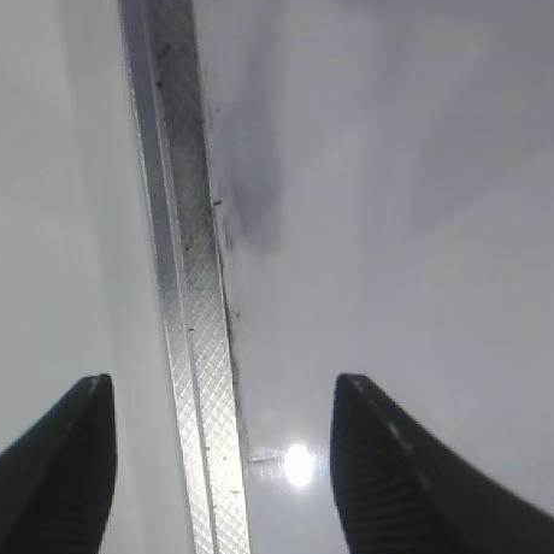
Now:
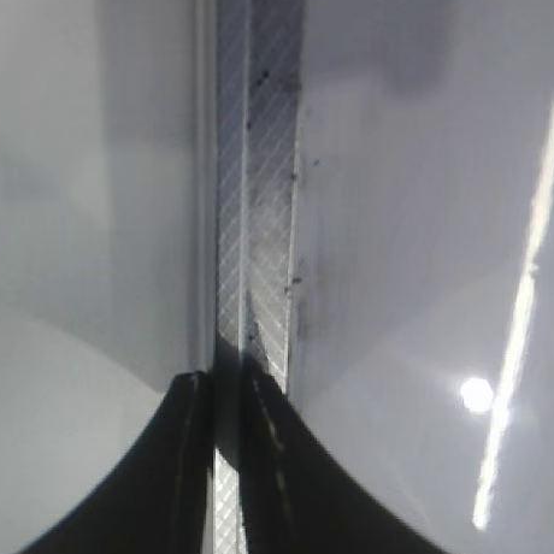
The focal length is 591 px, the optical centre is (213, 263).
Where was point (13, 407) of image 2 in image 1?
[30, 311]
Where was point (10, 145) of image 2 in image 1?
[10, 116]
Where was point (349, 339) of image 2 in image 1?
[280, 255]
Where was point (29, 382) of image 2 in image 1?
[39, 292]
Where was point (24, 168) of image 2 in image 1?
[21, 132]
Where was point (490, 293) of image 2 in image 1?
[400, 214]
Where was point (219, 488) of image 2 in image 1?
[185, 377]
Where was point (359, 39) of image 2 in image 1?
[247, 16]
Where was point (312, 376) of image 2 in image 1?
[253, 286]
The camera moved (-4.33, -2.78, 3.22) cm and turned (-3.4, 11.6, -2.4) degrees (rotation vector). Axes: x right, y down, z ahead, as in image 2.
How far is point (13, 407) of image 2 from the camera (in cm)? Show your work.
Match in image 1: (30, 311)
Lens distortion: small
Without the rotation = (30, 311) rotated by (3.4, -11.6, 2.4) degrees = (-113, 267)
Parallax in y = 267 - 407 = -140 px
Pixels from centre = 267 - 263 = 4 px
Depth = (focal length * move down - pixels from centre * move ahead) / parallax = (591 * (-2.78) - 4 * 3.22) / (-140) = (-1642.98 - 12.88) / (-140) = -1655.86 / (-140) = 11.8 cm
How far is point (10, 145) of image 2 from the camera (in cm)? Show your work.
Match in image 1: (10, 116)
Lens distortion: small
Without the rotation = (10, 116) rotated by (3.4, -11.6, 2.4) degrees = (-133, 49)
Parallax in x = -133 - 10 = -143 px
Pixels from centre = -133 - 213 = -346 px
Depth = (focal length * move right - pixels from centre * move ahead) / parallax = (591 * (-4.33) - (-346) * 3.22) / (-143) = (-2559.03 - (-1114.12)) / (-143) = -1444.91 / (-143) = 10.1 cm
